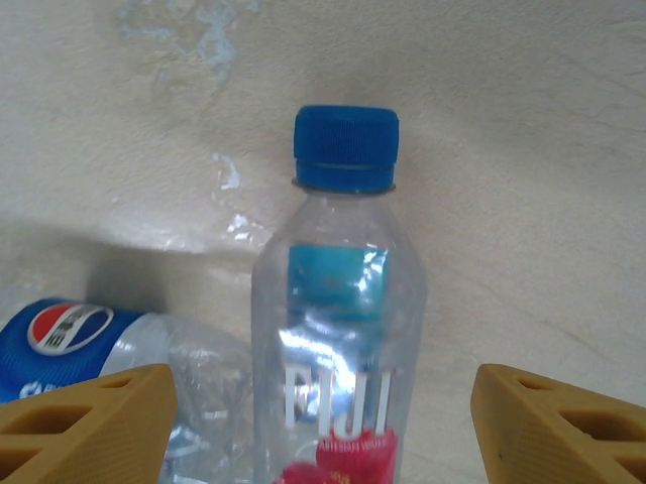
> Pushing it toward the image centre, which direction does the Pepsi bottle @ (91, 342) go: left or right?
Right
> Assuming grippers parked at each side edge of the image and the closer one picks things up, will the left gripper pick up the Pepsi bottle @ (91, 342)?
Yes
